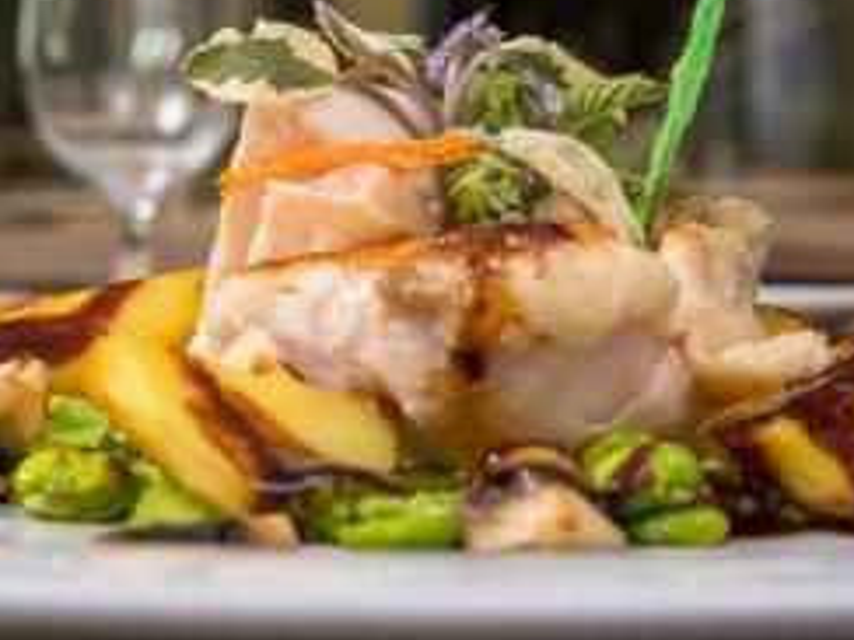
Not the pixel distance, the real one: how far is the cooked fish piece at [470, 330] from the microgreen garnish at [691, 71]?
6.7 centimeters

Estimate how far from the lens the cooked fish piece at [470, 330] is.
59.9 centimeters

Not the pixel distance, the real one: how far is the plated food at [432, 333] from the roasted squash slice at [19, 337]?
7.9 centimeters

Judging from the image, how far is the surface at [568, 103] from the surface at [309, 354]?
7.9 centimeters

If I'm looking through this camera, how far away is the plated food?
60.2 centimeters

